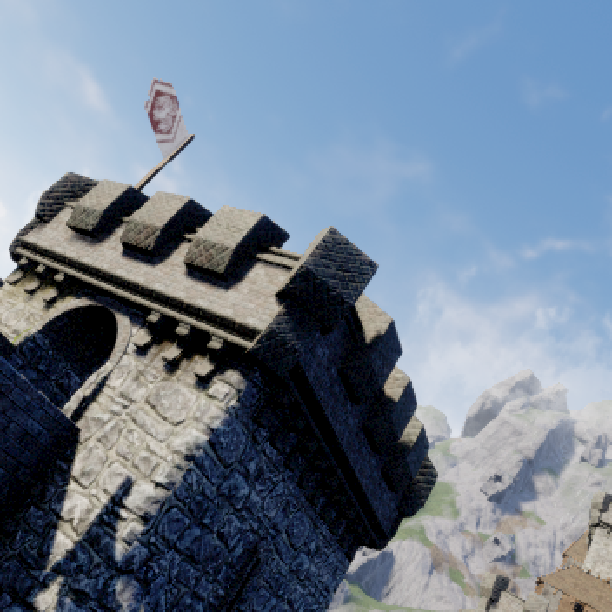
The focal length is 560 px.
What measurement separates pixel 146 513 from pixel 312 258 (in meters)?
5.69

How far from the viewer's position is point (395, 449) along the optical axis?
16.8 m

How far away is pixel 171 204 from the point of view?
14214mm

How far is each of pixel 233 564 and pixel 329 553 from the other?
478cm

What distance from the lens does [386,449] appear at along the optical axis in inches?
612

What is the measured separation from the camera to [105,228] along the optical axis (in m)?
15.2

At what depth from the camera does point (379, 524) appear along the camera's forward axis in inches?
688

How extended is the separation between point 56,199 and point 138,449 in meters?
9.77

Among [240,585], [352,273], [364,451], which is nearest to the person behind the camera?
[352,273]

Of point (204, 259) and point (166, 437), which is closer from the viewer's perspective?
point (166, 437)

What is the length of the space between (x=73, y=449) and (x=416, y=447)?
9.83 metres

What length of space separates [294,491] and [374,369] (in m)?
3.54

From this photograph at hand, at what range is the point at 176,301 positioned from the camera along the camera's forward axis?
12474mm

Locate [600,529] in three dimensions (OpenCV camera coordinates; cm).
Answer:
(2844, 2156, 5880)

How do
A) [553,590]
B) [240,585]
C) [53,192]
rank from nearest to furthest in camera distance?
[240,585], [53,192], [553,590]

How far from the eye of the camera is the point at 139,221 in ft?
46.4

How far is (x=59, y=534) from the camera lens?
10045mm

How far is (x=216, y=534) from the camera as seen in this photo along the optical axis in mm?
11492

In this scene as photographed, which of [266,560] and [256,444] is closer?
[256,444]

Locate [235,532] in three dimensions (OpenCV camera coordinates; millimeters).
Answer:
(-1546, 4748, 12058)

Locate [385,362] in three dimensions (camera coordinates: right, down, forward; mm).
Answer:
(1815, 1300, 13569)

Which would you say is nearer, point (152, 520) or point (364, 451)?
point (152, 520)

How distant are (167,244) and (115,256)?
5.12ft
